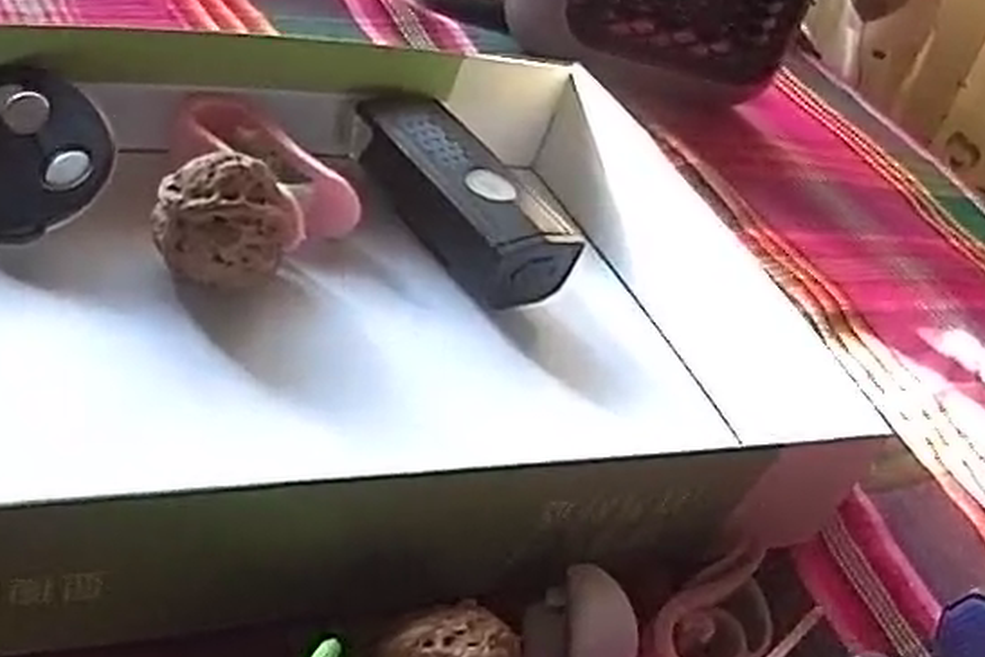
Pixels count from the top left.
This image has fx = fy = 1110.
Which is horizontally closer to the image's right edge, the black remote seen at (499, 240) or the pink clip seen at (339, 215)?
The black remote

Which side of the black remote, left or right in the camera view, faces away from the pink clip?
Right

